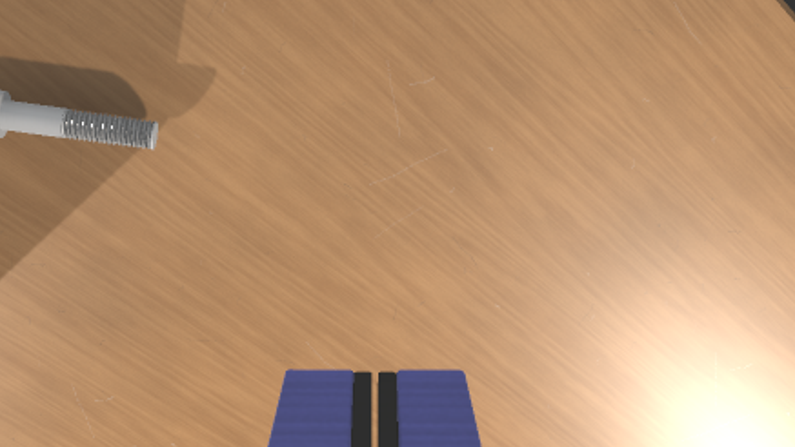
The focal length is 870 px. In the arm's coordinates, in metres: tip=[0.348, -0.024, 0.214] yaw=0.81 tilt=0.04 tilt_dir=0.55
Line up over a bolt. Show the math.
Bolt: at (51, 120)
Spot straight below the gripper: (355, 33)
Error right in the image ~ -0.098 m
Error up in the image ~ -0.024 m
Image right, in the arm's axes = (cos(yaw), sin(yaw)) = (cos(0.81), sin(0.81)) = (0.689, 0.724)
Image up, in the arm's axes = (-sin(yaw), cos(yaw)) = (-0.724, 0.689)
Move = error right * image right + error up * image up = -0.098 * (0.689, 0.724) + (-0.024) * (-0.724, 0.689) = (-0.050, -0.087) m
Goal = tip + move = (0.348, -0.024) + (-0.050, -0.087) = (0.298, -0.111) m
Length of the move = sqrt((-0.050)**2 + (-0.087)**2) = 0.100 m
Lined up already (within 0.02 m)? 0.100 >= 0.02, so no
